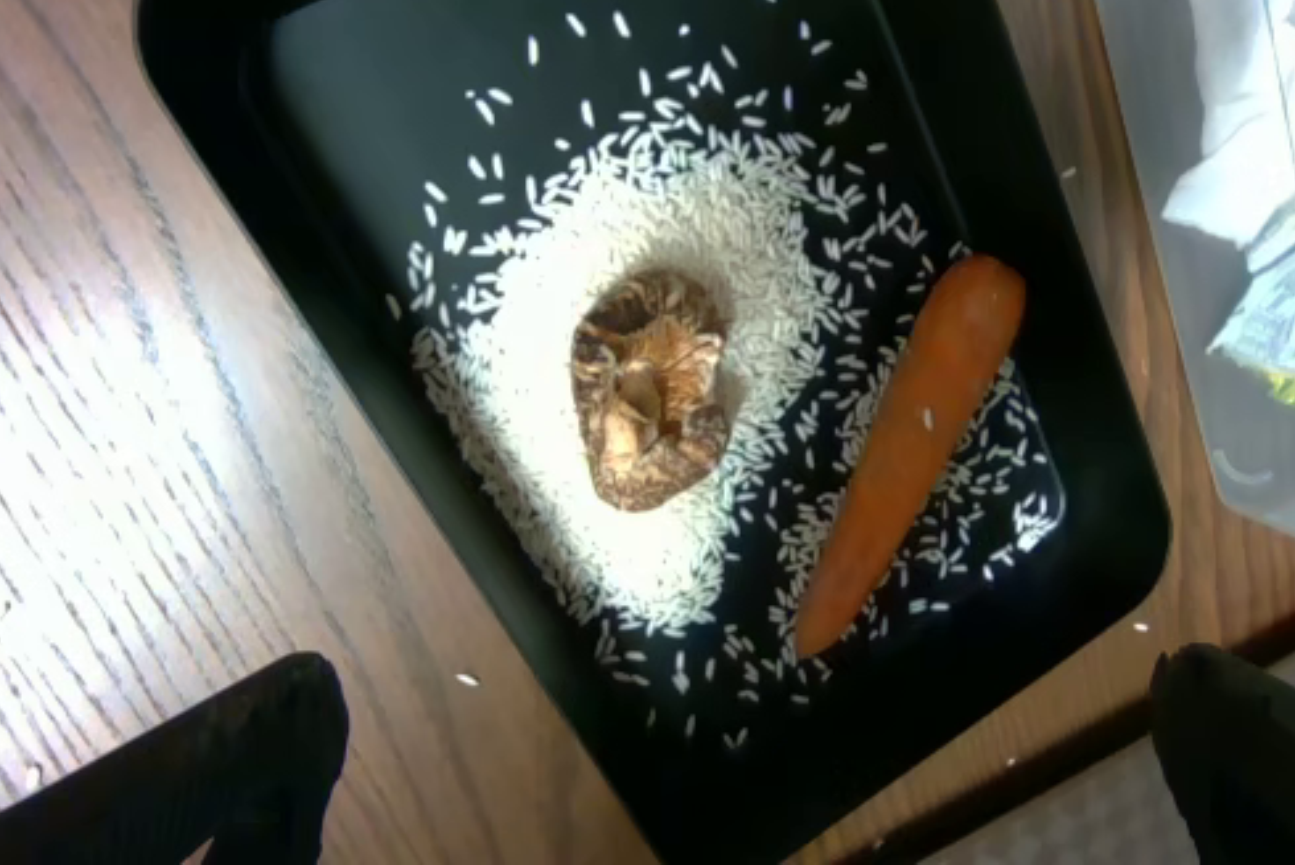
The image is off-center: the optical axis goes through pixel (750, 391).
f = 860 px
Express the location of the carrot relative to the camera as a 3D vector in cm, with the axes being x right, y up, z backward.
(4.6, -1.5, -25.5)
